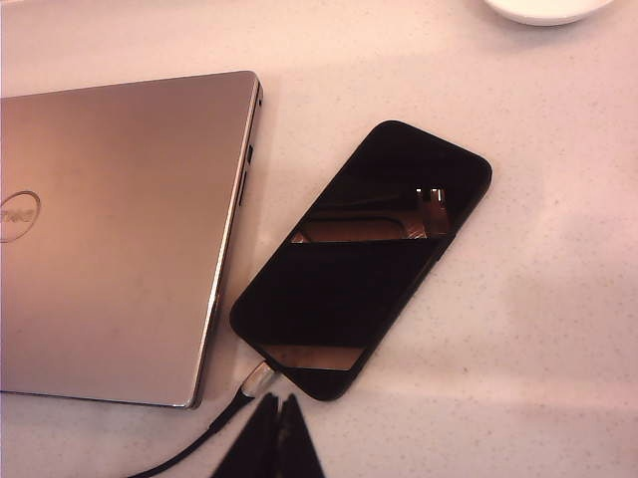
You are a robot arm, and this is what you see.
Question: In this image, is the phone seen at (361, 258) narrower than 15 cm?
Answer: Yes.

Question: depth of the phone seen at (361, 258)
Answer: I'd say 0.255 m.

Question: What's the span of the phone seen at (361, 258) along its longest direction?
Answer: Looks like 0.164 m.

